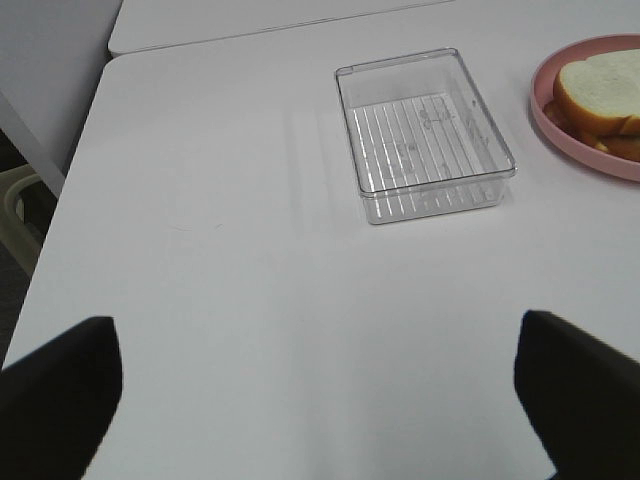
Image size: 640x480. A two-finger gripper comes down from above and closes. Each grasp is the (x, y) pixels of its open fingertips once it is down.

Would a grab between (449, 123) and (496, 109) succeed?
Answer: Yes

